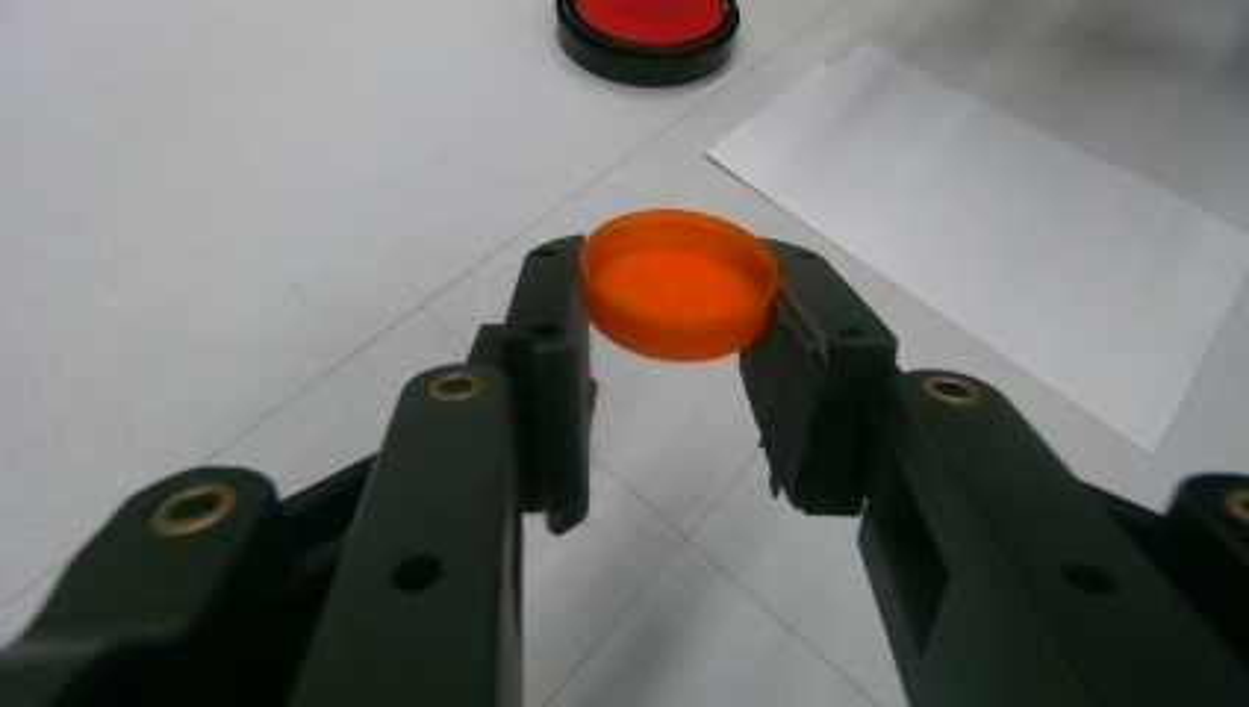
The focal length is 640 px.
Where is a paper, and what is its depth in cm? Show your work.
Pixel: (1064, 257)
Edge pixels: (801, 79), (1203, 347)
Span in pixels = √((1203 − 801)² + (347 − 79)²) = 483 px
Actual span ≈ 15.4 cm
Depth = focal length × actual span ÷ span in pixels = 640 × 15.4 ÷ 483 = 20.4 cm
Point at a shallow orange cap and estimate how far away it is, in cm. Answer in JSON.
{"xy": [678, 245], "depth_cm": 11.0}
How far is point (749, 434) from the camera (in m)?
0.159
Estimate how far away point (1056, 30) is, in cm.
27.2
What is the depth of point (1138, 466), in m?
0.162
